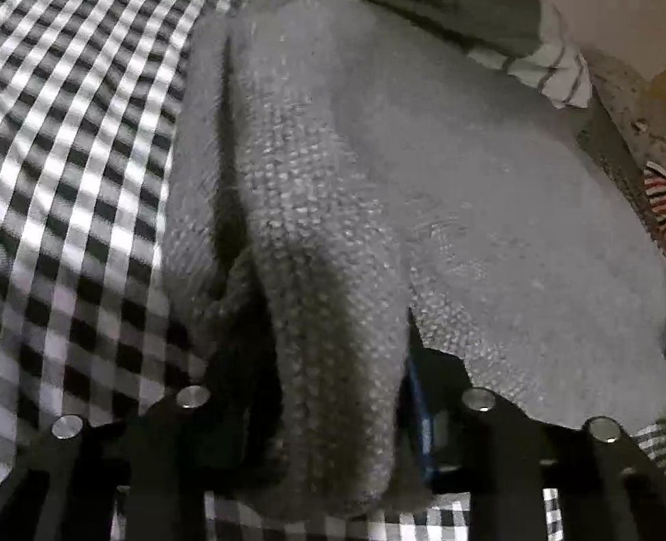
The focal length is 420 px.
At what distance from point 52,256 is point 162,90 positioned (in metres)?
0.091

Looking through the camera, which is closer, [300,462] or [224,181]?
[300,462]

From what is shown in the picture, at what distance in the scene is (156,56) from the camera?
0.532ft

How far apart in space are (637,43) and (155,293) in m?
1.626

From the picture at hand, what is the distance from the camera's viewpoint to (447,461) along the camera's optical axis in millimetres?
68

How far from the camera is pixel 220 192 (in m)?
0.123

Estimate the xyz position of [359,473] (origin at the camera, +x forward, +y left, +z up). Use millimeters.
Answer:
(81, -5, -43)

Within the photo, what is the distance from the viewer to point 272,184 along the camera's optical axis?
10.2cm

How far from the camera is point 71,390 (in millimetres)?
94

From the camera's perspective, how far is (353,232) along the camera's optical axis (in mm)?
99

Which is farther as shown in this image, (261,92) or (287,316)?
(261,92)

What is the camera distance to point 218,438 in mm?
73

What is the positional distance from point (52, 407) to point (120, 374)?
2.3 centimetres

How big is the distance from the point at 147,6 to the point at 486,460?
23.2 centimetres

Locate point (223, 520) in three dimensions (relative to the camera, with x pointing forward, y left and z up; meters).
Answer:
(0.099, 0.030, -0.070)

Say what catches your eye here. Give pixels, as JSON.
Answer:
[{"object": "grey knit", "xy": [413, 192]}]

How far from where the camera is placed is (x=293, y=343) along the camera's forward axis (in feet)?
0.289
